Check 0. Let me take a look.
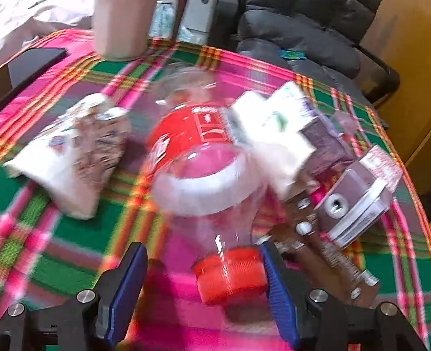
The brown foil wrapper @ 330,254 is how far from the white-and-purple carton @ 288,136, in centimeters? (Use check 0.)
about 8.0 cm
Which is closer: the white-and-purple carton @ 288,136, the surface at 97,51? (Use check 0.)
the white-and-purple carton @ 288,136
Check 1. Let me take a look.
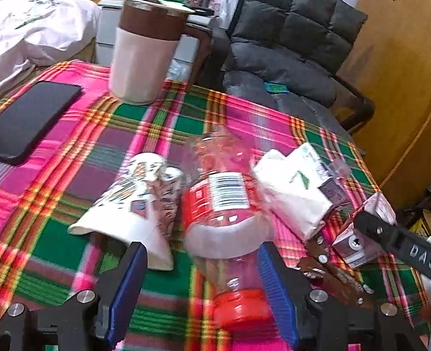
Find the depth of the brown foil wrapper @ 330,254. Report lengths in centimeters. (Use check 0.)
about 14.2 cm
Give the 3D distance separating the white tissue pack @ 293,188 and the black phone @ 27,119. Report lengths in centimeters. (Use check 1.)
about 28.1 cm
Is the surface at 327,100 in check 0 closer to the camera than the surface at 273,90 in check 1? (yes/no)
yes
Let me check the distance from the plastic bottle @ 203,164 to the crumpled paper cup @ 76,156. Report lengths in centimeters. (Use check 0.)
about 7.5 cm
